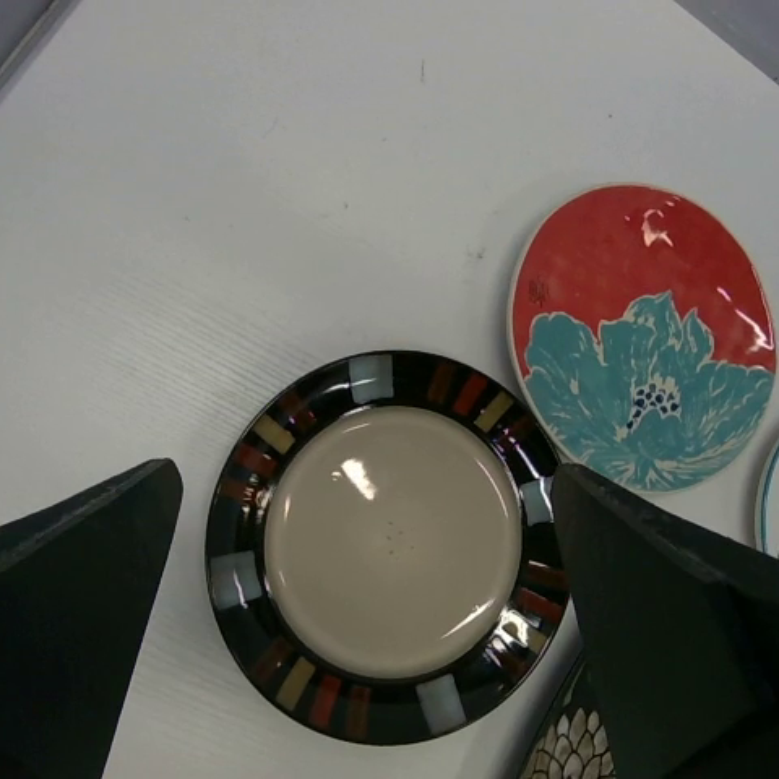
[request] Looking at this image, would you say the floral plate at (643, 340) sits within 10 inches of the gripper's fingertips in a direct line? (yes/no)
[reply] no
[request] Is the black-rimmed beige plate at (387, 576) farther than 6 inches from the gripper's fingertips by straight-line distance? (yes/no)
[reply] yes
